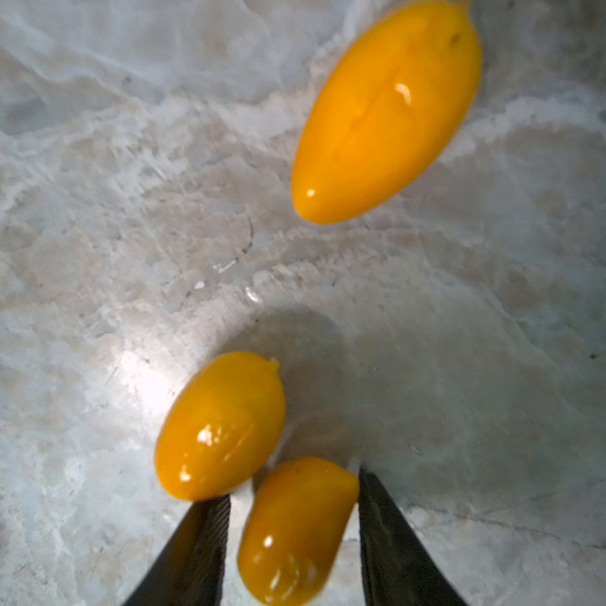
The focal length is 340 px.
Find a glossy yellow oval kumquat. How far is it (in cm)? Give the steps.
Pixel: (305, 501)
Opposite edges: (249, 514), (338, 547)
Size in the image = √((338 − 249)² + (547 − 514)²) = 95 px
True size ≈ 2.2 cm
Depth = focal length × true size ÷ size in the image = 340 × 2.2 ÷ 95 = 7.9 cm
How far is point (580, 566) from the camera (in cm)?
10.0
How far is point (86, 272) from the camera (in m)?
0.087
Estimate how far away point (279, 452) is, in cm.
9.6
